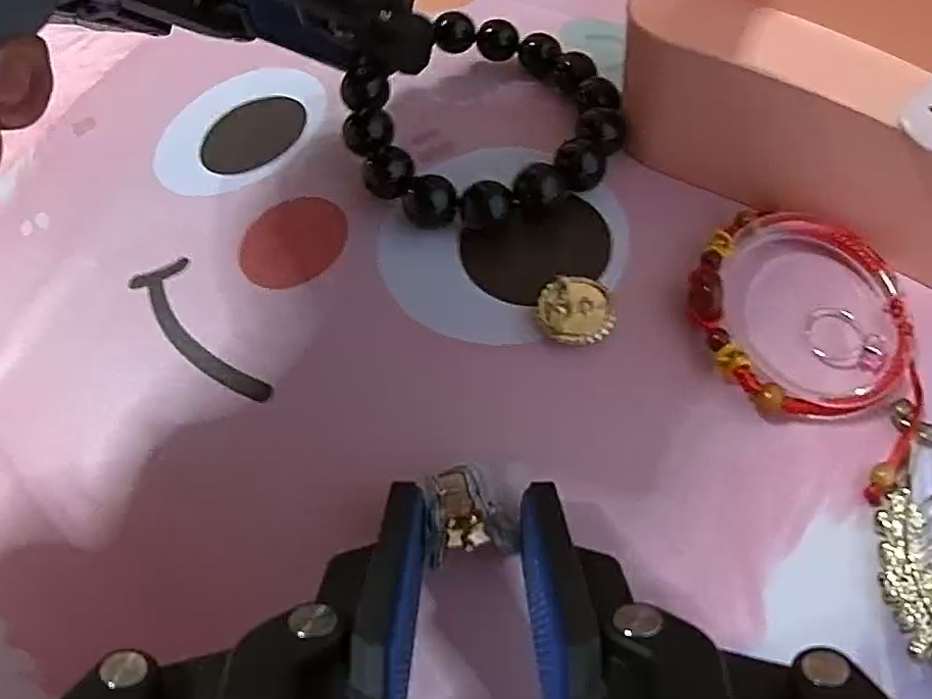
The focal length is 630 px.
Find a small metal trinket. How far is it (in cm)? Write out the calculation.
Pixel: (573, 304)
Endpoints: (535, 310), (614, 310)
Apparent size = 614 - 535 = 79 px
Real size ≈ 1.9 cm
Distance = focal length * real size / apparent size = 630 * 1.9 / 79 = 15.2 cm
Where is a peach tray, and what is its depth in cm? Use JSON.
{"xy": [783, 46], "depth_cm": 20.5}
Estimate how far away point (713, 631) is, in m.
0.114
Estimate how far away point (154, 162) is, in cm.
20.5
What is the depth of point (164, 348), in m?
0.163
